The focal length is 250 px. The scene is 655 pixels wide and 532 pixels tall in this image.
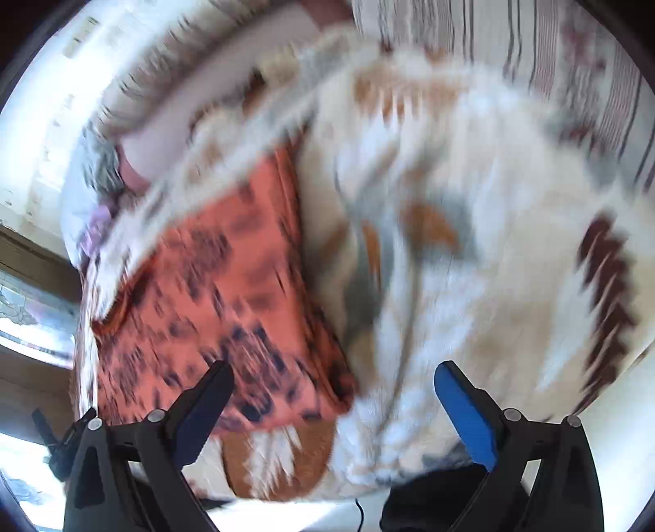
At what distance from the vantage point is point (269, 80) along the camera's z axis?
0.410 meters

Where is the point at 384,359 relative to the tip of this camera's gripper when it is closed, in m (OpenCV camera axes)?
(0.034, 0.012, 0.031)

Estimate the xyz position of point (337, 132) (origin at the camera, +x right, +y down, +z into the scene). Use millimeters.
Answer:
(7, -175, 250)

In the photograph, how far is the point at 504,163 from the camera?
0.152m

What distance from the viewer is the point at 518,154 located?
14.8cm

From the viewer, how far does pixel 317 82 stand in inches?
13.23

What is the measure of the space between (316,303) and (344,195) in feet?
0.326

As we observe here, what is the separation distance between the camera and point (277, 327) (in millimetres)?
163

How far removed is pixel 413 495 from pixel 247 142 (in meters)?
0.477

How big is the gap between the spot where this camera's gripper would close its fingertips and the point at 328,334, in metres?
0.039

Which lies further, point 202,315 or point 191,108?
point 191,108

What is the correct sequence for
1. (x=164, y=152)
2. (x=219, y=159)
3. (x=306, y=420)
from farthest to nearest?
(x=164, y=152)
(x=219, y=159)
(x=306, y=420)

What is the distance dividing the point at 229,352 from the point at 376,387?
0.111 meters

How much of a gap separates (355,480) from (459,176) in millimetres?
240

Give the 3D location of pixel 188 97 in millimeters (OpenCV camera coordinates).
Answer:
(-362, -481, 432)

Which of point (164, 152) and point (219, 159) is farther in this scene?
point (164, 152)

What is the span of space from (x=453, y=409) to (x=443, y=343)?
0.069 m

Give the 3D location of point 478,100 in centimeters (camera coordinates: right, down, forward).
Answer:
(16.0, -20.3, 18.4)

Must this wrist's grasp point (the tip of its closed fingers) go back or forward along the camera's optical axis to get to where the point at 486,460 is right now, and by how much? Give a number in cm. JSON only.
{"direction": "back", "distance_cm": 7.4}

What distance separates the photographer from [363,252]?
0.190 m

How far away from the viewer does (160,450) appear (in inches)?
1.85

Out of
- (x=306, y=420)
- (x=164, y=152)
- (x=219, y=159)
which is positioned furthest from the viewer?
(x=164, y=152)

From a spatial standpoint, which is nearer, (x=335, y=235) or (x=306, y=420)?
(x=306, y=420)

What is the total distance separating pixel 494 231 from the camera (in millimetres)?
147

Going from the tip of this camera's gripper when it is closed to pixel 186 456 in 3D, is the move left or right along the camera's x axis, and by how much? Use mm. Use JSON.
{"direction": "left", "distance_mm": 49}

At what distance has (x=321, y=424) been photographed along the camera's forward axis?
16.3 centimetres

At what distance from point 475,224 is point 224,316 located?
0.675 feet
